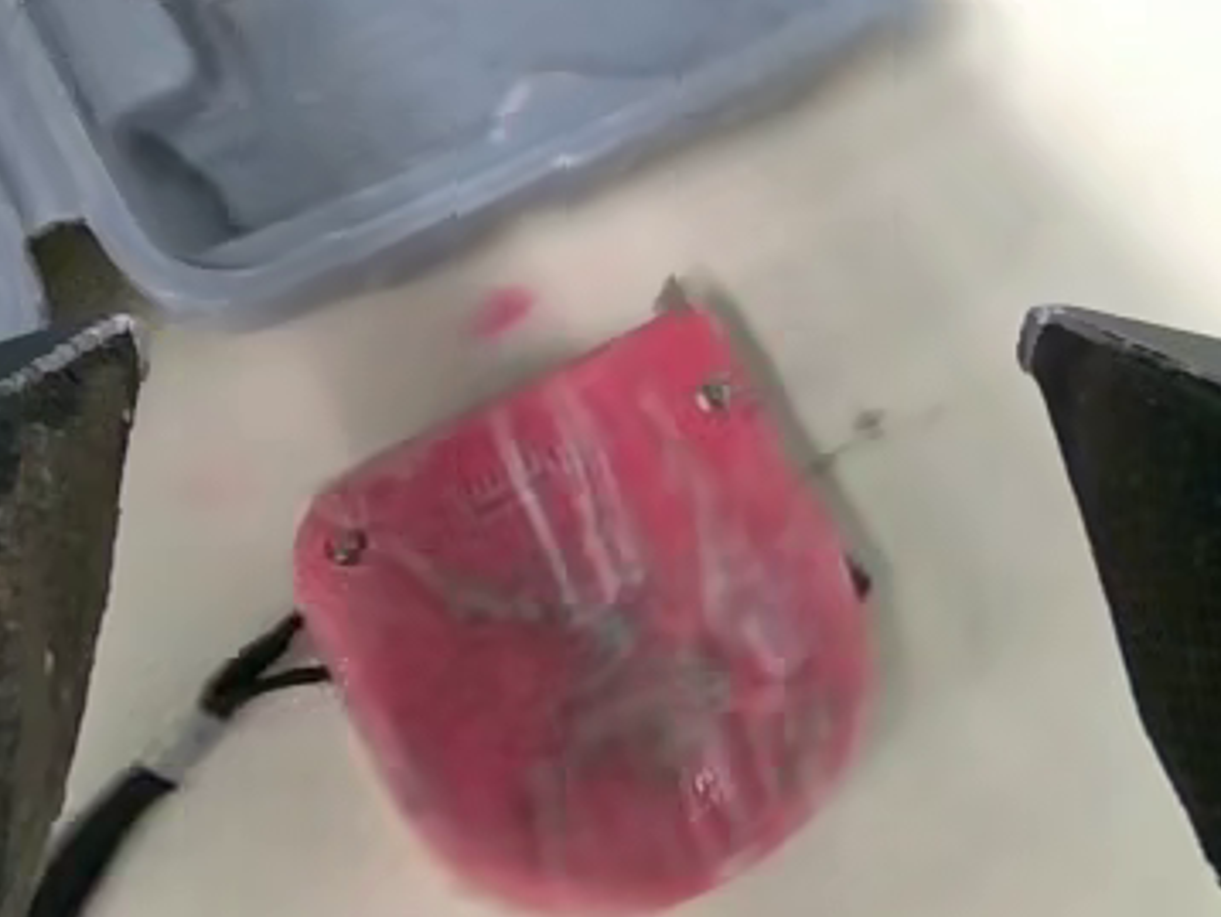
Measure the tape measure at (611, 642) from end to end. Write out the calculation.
Physical size ≈ 5.7 cm
Endpoints: (480, 403), (738, 872)
Size in the image = √((738 − 480)² + (872 − 403)²) = 535 px
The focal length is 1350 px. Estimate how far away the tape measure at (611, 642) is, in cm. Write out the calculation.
Distance from the camera = focal length × physical size ÷ size in the image = 1350 × 5.7 ÷ 535 = 14.4 cm
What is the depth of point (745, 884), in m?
0.15
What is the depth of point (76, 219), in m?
0.16
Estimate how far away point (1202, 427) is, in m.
0.08
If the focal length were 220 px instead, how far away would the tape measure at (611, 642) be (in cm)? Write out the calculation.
Distance from the camera = focal length × physical size ÷ size in the image = 220 × 5.7 ÷ 535 = 2.3 cm
